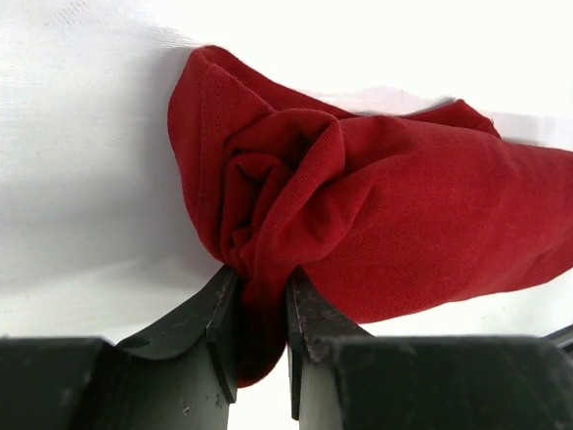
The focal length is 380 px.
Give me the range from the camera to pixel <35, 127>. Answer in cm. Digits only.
11.6
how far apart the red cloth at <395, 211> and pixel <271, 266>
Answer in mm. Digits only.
61
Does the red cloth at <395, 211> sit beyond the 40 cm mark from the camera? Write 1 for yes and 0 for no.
0
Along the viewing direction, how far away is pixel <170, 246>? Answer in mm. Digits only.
157
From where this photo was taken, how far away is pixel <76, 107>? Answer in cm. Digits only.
11.9
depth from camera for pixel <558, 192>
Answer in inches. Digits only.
8.1
